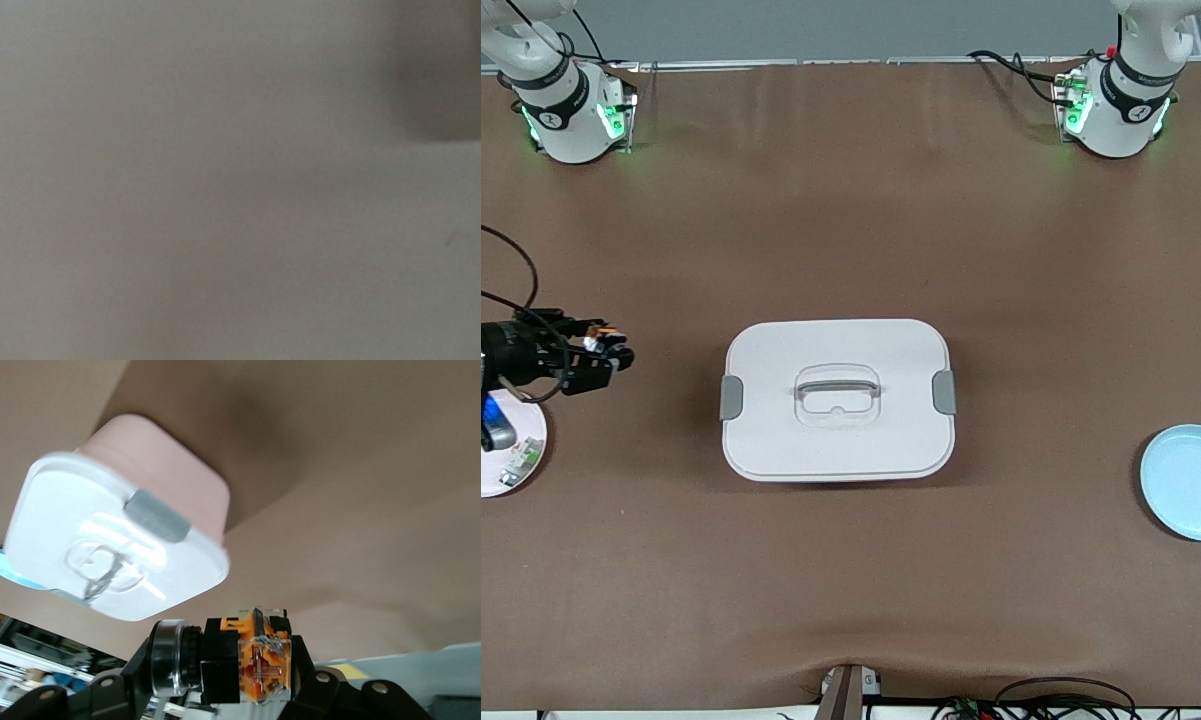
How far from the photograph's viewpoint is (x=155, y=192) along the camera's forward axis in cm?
63.6

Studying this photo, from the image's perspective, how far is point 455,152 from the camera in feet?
2.209

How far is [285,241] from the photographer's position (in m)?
0.672

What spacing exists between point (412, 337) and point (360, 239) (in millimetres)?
132

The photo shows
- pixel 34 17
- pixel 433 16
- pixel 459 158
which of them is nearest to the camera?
pixel 34 17

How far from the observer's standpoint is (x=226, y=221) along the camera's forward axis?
65.6 cm

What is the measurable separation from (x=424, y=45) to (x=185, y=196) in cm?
26.7

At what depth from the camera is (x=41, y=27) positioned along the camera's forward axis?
1.888 feet

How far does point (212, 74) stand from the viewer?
613mm

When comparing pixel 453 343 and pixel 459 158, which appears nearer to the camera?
pixel 459 158

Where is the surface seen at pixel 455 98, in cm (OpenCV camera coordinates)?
(20.4, -7.9, 65.7)

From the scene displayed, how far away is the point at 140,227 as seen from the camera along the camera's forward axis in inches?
25.35

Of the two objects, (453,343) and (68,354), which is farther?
(453,343)

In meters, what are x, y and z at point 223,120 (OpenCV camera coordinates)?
(-0.018, -0.057, 0.627)

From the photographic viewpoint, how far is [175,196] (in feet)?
2.101

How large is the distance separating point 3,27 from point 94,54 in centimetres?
8.6

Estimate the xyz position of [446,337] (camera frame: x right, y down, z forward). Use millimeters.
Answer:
(219, 169, 733)

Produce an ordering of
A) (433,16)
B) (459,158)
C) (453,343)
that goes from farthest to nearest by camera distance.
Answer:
(453,343) > (459,158) > (433,16)

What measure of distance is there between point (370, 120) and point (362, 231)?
0.375 feet

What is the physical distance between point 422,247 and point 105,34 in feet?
1.268

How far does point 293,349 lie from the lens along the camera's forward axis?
2.329ft

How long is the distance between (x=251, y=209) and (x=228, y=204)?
2.4cm
